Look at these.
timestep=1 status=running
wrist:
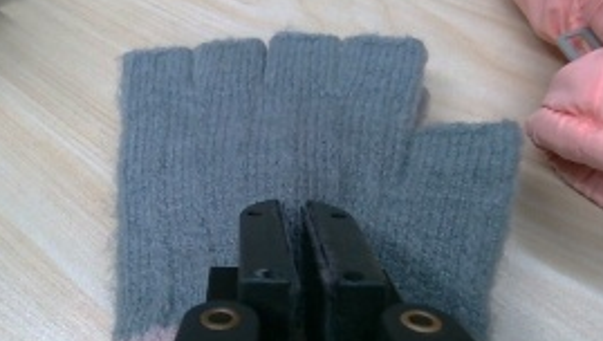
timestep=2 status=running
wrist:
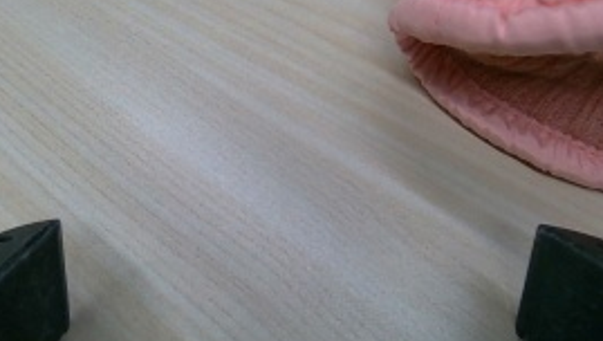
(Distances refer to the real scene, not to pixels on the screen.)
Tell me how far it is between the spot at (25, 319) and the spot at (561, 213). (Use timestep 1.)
About 6.6 in
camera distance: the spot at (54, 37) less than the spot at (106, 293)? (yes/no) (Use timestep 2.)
No
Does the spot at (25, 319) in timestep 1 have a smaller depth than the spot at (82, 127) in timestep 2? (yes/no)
No
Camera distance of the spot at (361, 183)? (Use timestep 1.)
About 5.2 in
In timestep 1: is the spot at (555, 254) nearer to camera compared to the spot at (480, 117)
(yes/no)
Yes
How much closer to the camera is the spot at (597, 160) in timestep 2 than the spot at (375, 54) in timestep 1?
1.4 in
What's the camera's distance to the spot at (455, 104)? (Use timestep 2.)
About 4.9 in
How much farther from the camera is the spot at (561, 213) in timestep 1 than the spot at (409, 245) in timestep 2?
1.6 in
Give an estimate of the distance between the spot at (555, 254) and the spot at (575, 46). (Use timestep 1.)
About 2.3 in
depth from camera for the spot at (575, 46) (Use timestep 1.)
About 5.9 in
